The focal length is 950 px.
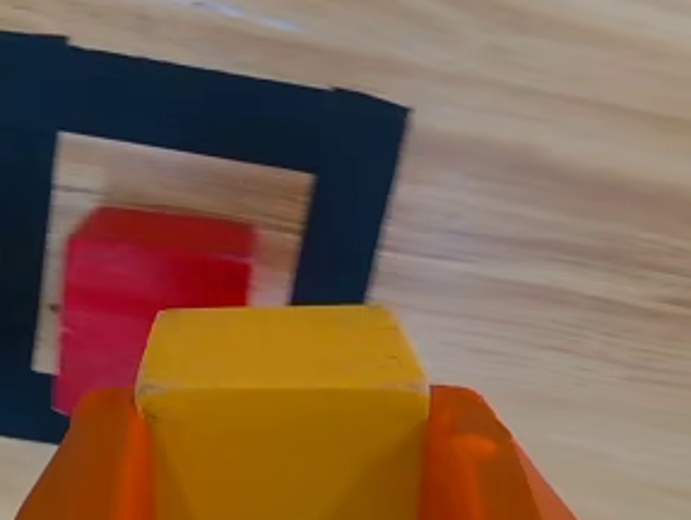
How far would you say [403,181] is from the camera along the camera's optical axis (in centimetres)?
23.6

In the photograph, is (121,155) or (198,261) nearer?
(198,261)

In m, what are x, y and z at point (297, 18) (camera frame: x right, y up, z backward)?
(-0.012, 0.055, -0.226)

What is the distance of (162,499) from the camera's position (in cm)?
13.4

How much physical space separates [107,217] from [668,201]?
0.448ft

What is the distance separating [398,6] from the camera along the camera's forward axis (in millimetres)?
228

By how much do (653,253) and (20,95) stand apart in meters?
0.16

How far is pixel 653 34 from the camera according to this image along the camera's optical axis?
9.20 inches

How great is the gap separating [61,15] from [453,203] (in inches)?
4.08

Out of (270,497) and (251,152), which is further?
(251,152)

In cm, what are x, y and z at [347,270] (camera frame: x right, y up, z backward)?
(0.0, -0.3, -24.0)

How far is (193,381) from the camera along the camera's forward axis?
0.429 feet

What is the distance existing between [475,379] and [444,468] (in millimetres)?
126

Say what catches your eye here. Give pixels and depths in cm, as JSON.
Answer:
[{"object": "black tape rectangle", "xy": [6, 229], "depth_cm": 23.1}, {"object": "yellow cube", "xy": [278, 456], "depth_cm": 13.3}, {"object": "red cube", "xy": [155, 285], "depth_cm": 20.3}]

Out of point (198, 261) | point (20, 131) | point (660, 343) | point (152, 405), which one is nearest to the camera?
point (152, 405)

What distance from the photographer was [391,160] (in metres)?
0.23

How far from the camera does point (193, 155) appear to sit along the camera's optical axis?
0.23 meters

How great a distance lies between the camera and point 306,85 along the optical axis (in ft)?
0.75
